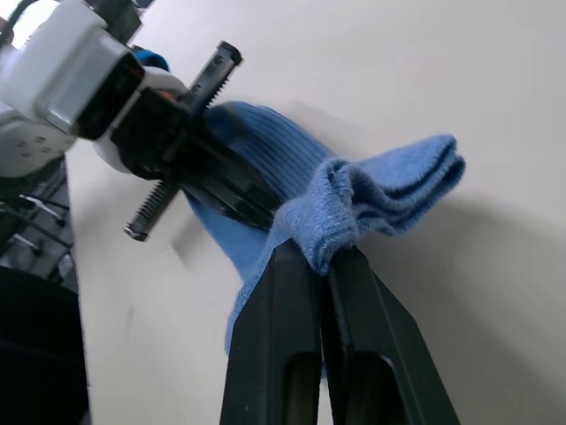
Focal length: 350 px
**depth of the point at [141, 68]
In inches, please. Just the number.**
6.5

**what is distance of the point at [388, 201] to the camera
In inches, please. Just the number.**
3.7

**How far into the scene is the point at [25, 101], counting from the camera, in inches? Just the number.**
5.2

**how much behind the point at [152, 77] is the point at [87, 190]
In inches, please. Just the number.**
7.4

**Please estimate how far the point at [152, 77] lies from the point at [151, 224]. In inches, please. Just the number.**
3.5

**Can you measure the point at [141, 68] to the point at [388, 201], in inches? Just the number.**
5.4

